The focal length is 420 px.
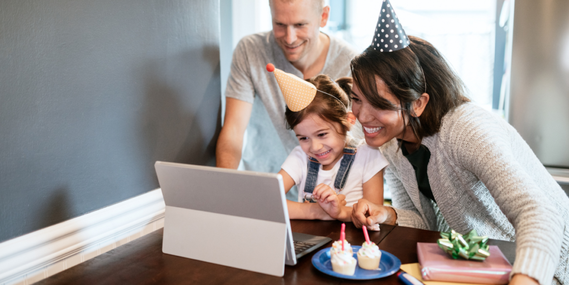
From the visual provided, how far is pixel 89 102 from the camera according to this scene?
1.15 metres

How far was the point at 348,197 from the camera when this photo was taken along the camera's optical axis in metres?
1.50

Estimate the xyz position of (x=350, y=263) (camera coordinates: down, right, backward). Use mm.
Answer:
(248, 135, -867)

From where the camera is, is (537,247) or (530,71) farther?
(530,71)

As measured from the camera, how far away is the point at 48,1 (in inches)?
40.3

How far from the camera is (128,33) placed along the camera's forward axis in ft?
4.17

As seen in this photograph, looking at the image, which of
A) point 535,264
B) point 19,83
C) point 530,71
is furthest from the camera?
point 530,71

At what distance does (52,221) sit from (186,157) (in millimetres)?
571

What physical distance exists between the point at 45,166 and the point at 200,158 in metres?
0.67

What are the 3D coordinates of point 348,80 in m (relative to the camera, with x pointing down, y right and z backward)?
(-0.23, 0.24, -1.60)

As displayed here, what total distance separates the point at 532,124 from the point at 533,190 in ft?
4.34

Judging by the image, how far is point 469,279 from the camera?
32.5 inches

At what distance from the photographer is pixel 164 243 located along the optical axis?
105 cm

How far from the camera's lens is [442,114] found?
1.28m

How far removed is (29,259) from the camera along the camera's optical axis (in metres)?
1.01

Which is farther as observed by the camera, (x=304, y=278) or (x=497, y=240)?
(x=497, y=240)

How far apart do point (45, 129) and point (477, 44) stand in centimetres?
267

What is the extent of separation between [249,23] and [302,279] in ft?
7.08

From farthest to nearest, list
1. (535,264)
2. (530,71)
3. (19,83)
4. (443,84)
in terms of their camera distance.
1. (530,71)
2. (443,84)
3. (19,83)
4. (535,264)

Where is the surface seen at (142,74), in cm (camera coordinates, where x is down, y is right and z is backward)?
(-21, -45, -134)

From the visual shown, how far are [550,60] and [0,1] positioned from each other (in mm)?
2139

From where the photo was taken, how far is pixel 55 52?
1.05 meters

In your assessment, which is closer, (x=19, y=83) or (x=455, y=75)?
(x=19, y=83)
